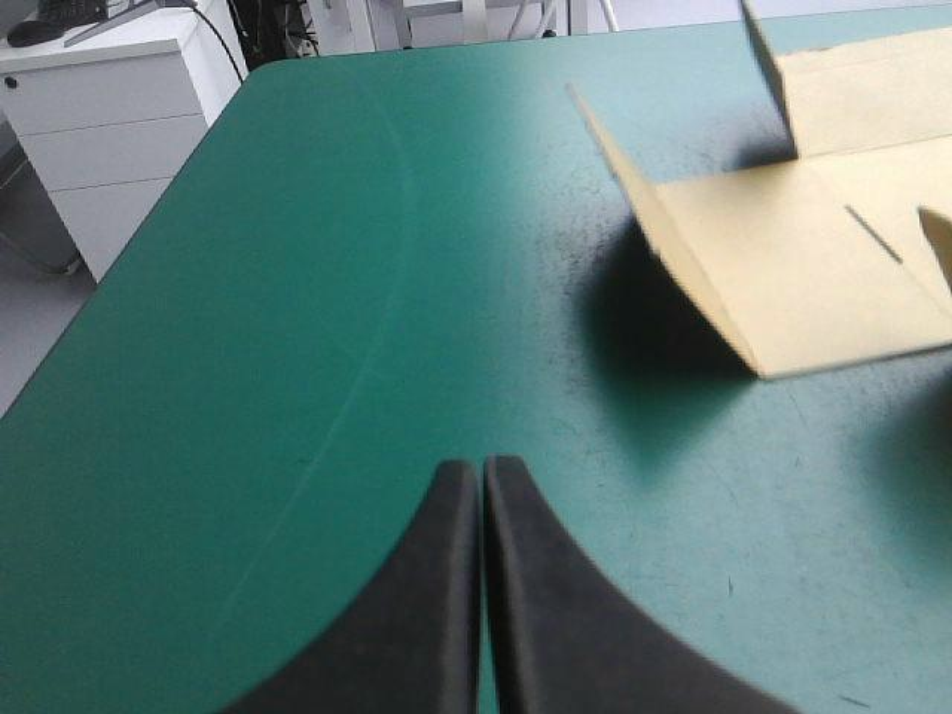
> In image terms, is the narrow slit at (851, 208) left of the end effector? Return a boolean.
False
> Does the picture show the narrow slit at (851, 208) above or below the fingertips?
Above
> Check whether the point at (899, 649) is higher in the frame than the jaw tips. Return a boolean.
False
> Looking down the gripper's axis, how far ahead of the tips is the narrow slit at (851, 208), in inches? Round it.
14
